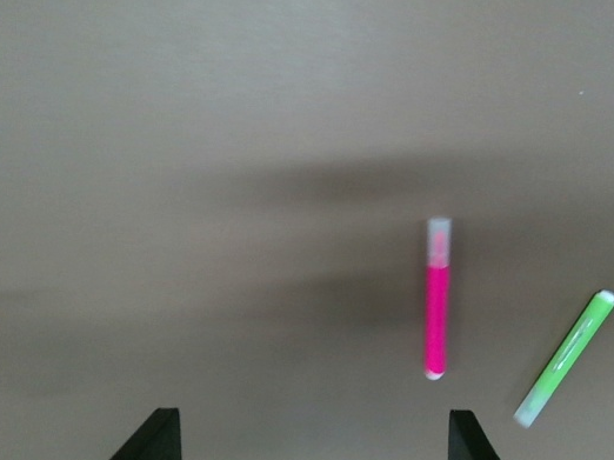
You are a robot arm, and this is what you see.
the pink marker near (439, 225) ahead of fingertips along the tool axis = 17.3 centimeters.
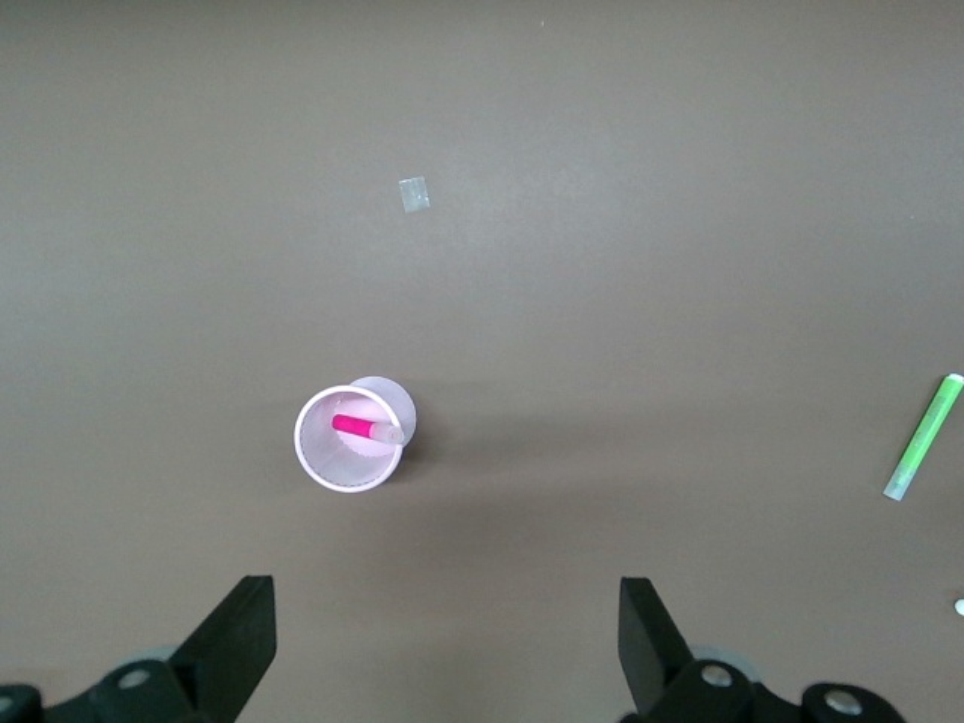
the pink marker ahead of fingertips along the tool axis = 30.1 centimeters.
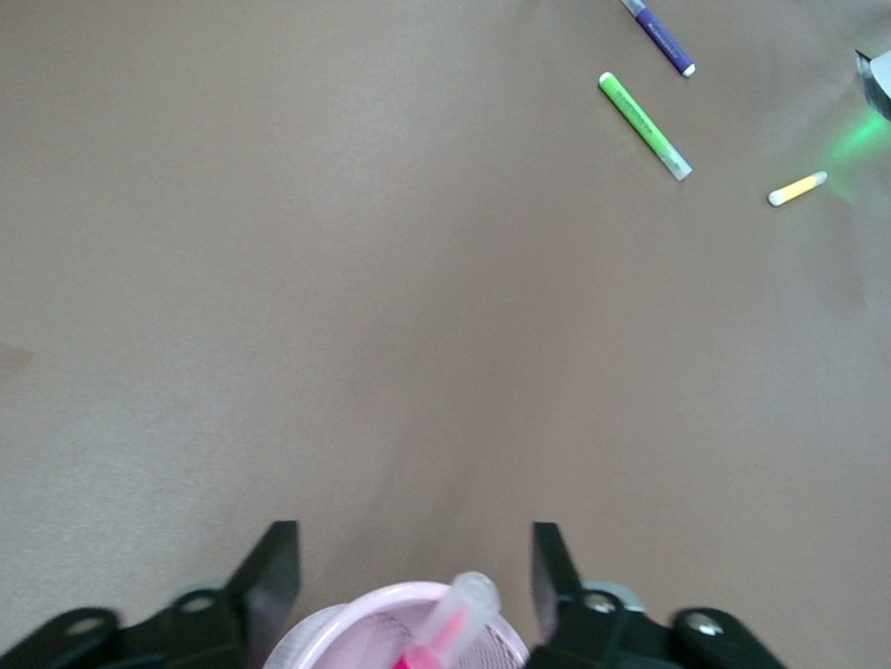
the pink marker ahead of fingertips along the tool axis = 1.0 centimeters.
